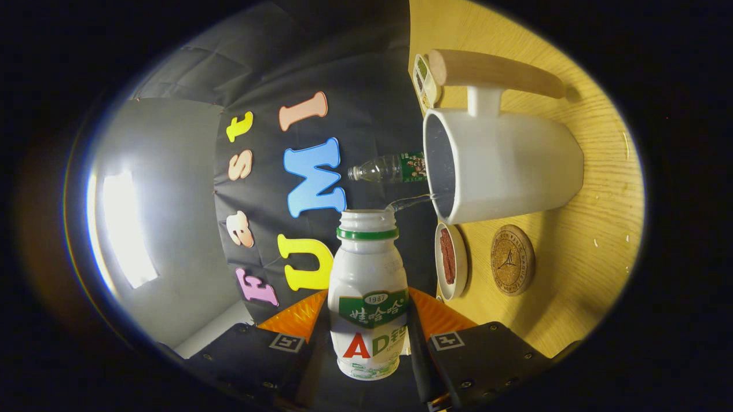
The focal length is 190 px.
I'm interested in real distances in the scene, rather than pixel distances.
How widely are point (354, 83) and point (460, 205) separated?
3.033ft

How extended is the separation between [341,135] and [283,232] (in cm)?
57.7

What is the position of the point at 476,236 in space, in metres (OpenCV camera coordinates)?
(0.135, 0.042, 0.201)

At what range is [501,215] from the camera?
0.066 metres

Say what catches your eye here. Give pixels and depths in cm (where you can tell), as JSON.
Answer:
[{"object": "white cup", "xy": [510, 171], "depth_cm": 5.5}, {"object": "little tray", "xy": [425, 79], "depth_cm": 30.5}, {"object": "clear plastic bottle", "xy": [388, 168]}, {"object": "counter", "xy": [597, 241]}, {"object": "black cloth wall", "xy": [354, 73], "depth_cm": 69.5}, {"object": "cork coaster", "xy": [512, 260], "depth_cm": 10.9}]

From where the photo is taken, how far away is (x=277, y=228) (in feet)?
2.793

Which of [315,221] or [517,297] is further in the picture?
[315,221]

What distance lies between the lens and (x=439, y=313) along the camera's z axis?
0.090 meters

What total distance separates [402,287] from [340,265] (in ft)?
0.133

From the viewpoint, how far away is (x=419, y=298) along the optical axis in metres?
0.112

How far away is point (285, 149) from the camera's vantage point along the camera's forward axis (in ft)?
2.679

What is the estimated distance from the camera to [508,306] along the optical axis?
4.10 inches

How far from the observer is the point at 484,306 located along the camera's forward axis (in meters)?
0.155

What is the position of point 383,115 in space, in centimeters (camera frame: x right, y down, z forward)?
(6.8, -43.3, 70.5)

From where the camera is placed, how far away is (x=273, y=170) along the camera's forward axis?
0.840 meters

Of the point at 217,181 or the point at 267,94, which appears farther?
the point at 217,181

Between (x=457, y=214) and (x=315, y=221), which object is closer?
(x=457, y=214)

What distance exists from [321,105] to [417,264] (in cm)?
90.8
